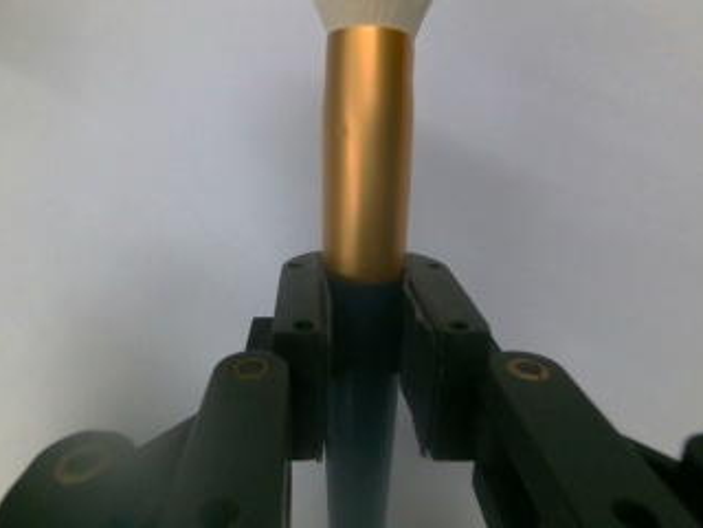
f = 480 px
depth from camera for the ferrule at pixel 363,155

0.075 m

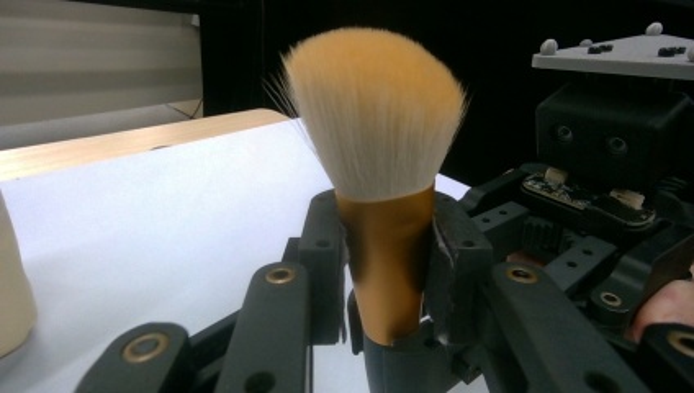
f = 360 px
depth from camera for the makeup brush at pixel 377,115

0.070 m

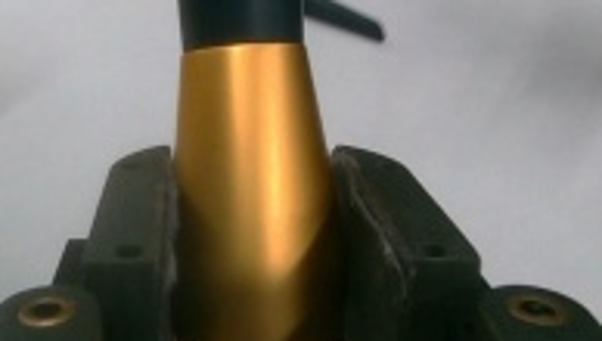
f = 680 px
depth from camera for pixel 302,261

0.078 m

